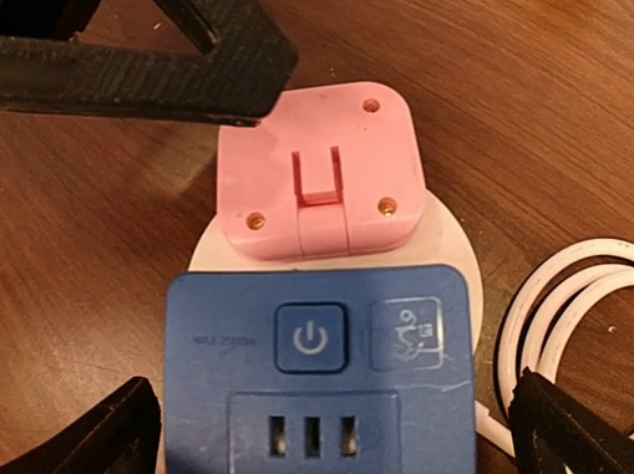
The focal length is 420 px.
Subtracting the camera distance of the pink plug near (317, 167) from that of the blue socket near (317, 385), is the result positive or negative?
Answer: negative
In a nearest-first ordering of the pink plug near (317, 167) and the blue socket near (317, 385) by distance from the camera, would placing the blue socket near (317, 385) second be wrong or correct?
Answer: wrong
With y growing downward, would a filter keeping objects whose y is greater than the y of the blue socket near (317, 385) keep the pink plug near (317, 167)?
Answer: no
